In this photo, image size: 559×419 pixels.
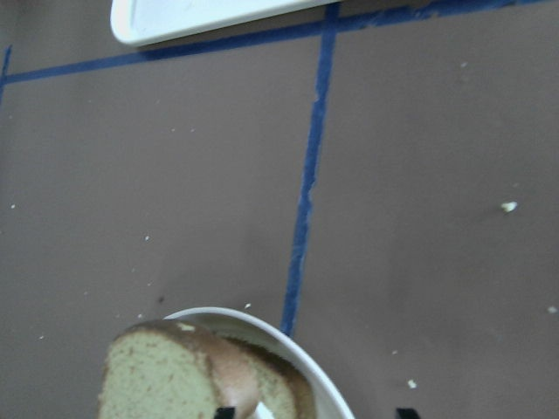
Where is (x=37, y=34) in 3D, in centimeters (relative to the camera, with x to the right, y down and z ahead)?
(-26.1, -18.7, 43.2)

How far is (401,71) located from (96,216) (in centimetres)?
26.8

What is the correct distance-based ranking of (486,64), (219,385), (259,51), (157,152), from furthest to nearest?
(157,152), (259,51), (486,64), (219,385)

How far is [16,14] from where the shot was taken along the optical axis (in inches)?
18.29

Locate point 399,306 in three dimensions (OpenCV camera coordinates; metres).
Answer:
(0.063, 0.052, 0.212)

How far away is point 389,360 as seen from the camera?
0.212m

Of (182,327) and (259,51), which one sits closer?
(182,327)

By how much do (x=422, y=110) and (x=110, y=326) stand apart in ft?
0.906

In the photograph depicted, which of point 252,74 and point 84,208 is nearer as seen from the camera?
point 252,74

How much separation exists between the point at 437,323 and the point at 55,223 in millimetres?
337

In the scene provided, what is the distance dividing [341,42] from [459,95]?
8.0 centimetres

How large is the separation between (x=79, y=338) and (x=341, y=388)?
0.233 metres

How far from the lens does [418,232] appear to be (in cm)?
21.2

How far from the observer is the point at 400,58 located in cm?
22.9

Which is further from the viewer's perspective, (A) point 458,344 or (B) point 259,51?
(B) point 259,51

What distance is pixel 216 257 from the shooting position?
276 millimetres

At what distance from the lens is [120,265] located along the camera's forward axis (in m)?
0.322

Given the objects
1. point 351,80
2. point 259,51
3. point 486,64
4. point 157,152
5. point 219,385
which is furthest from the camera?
point 157,152

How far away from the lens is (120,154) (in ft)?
1.111

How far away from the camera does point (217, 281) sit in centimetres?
27.3

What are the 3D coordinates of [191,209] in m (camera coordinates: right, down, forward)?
(-0.064, 0.001, 0.293)

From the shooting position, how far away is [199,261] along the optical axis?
283 mm

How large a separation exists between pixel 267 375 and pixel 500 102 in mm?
183
